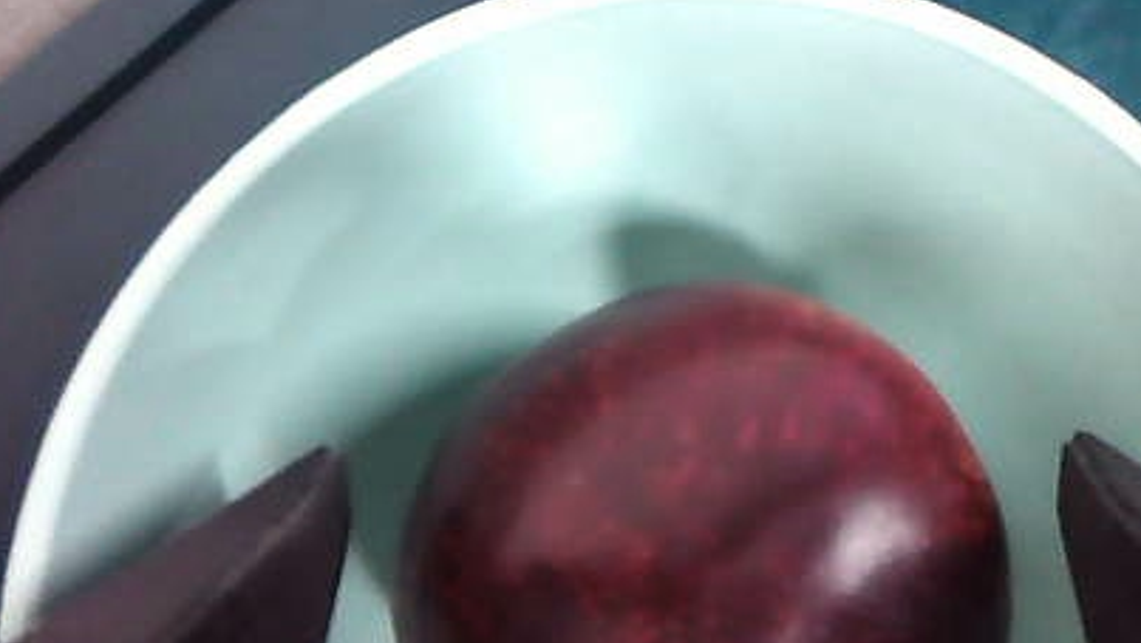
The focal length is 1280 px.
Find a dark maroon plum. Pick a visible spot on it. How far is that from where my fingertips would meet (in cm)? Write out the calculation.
Where the fingertips would meet: at (719, 478), depth ~ 12.3 cm
Dark maroon plum: at (703, 590), depth ~ 10.6 cm
Forward = object depth - fingertip depth = 10.6 - 12.3 = -1.7 cm
Right of the fingertips ~ -0.1 cm
Down from the fingertips ~ 0.5 cm
Straight-line distance = sqrt(forward**2 + right**2 + down**2) = sqrt((-1.7)**2 + (-0.1)**2 + 0.5**2) = 1.8 cm
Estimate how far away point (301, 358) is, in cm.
13.9
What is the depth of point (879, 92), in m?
0.14
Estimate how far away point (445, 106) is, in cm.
12.8
